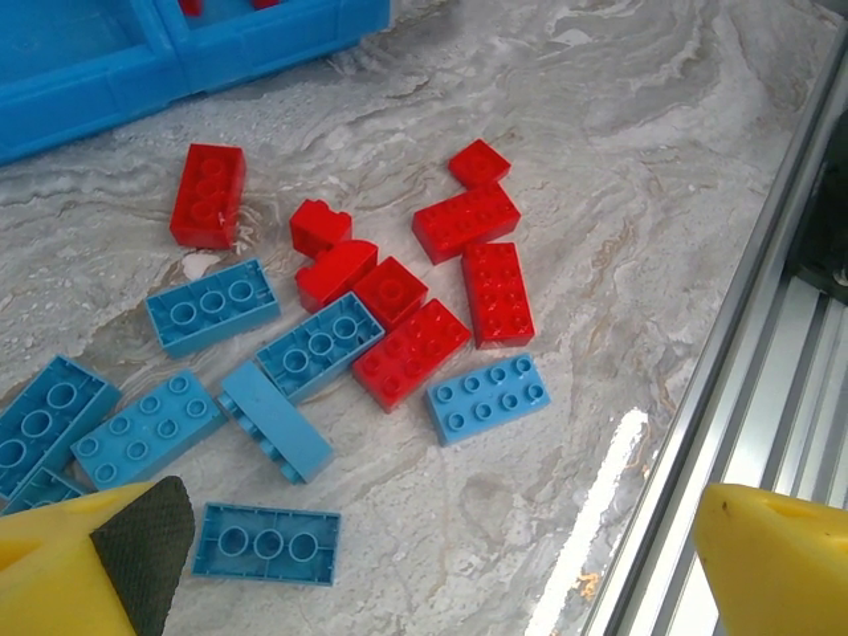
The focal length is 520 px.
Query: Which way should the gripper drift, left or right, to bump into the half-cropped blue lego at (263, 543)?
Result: left
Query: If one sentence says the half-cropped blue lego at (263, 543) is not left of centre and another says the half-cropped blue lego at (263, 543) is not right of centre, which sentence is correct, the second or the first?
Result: the second
